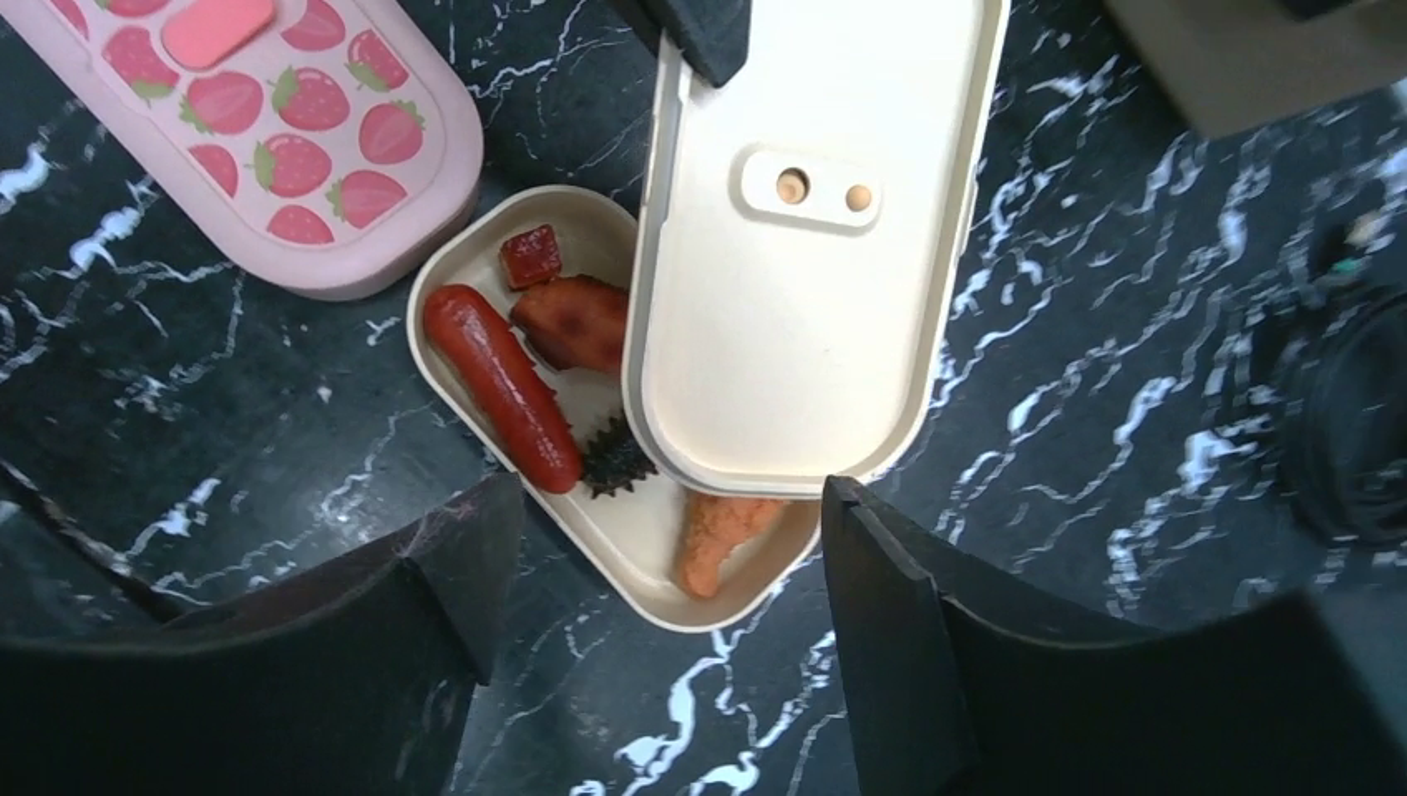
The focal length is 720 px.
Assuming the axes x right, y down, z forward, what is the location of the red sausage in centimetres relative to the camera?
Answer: [-9.2, -3.0, 27.9]
